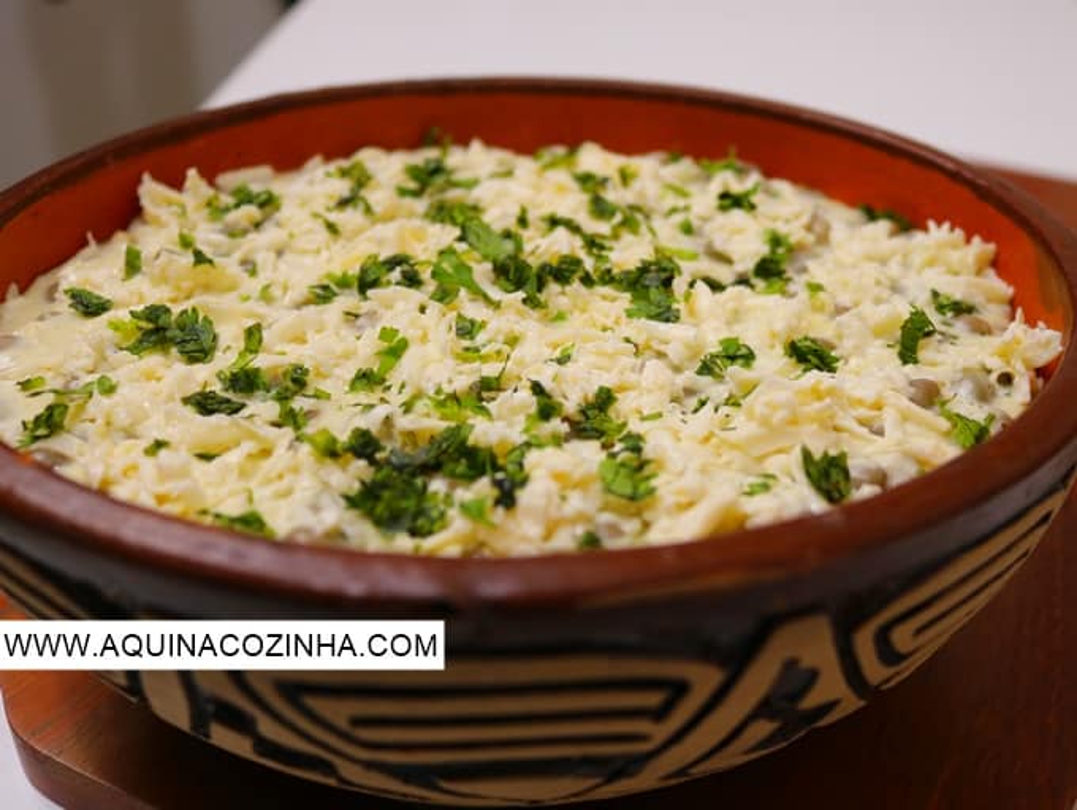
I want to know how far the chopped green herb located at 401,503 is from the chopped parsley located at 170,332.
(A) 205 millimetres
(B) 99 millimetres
B
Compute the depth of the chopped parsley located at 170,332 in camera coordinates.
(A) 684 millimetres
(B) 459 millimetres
B
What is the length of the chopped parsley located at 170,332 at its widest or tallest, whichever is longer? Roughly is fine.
26 millimetres.
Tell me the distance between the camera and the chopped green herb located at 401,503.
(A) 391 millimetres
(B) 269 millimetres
A
